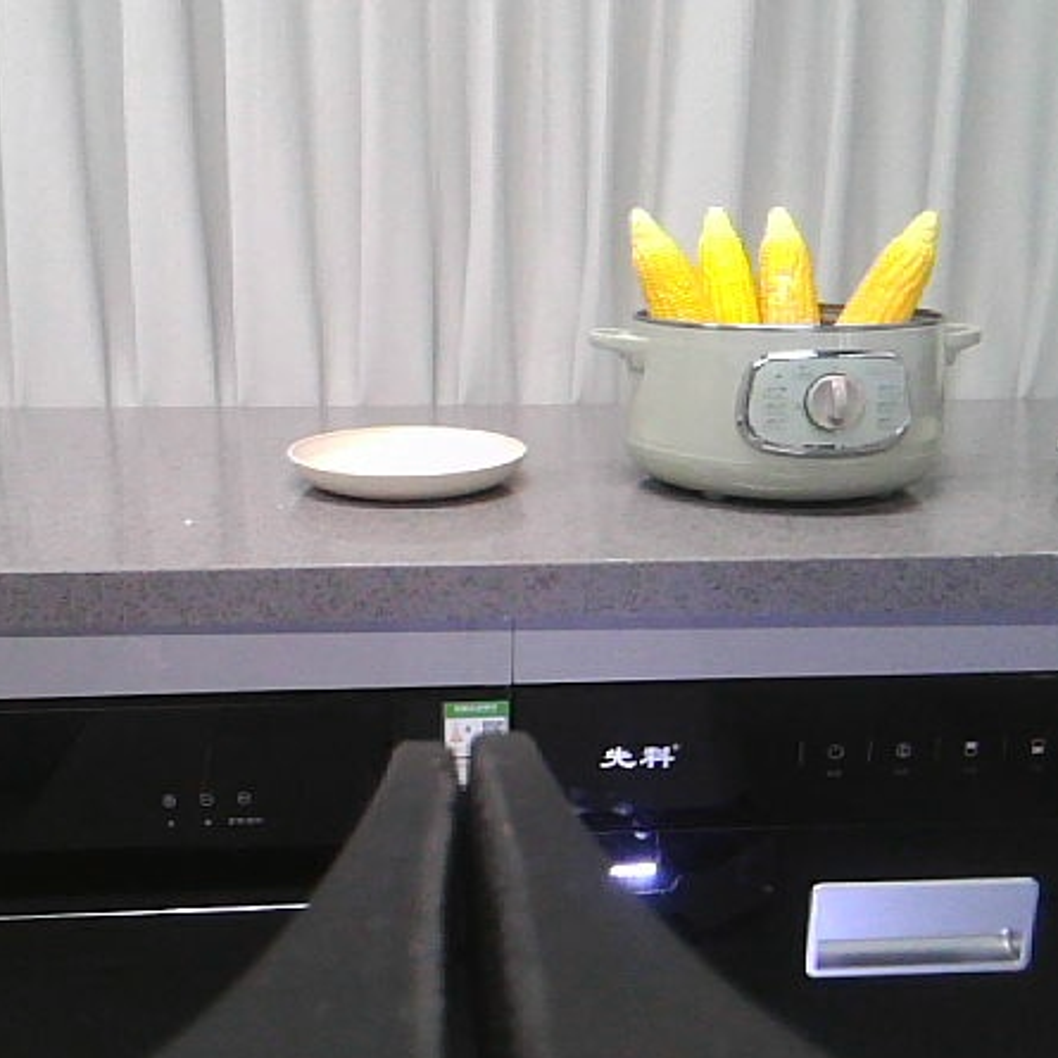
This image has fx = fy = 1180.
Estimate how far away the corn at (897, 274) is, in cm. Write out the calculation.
True size ≈ 4.4 cm
Edge pixels: (875, 259), (923, 291)
Apparent size = √((923 − 875)² + (291 − 259)²) = 58 px
Distance = focal length × true size ÷ apparent size = 1180 × 4.4 ÷ 58 = 89.5 cm
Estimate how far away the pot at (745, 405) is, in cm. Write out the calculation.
True size ≈ 22.5 cm
Edge pixels: (628, 409), (941, 400)
Apparent size = √((941 − 628)² + (409 − 400)²) = 313 px
Distance = focal length × true size ÷ apparent size = 1180 × 22.5 ÷ 313 = 84.8 cm
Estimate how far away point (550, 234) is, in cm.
130.8
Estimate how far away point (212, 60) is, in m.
1.25
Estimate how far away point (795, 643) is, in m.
0.77
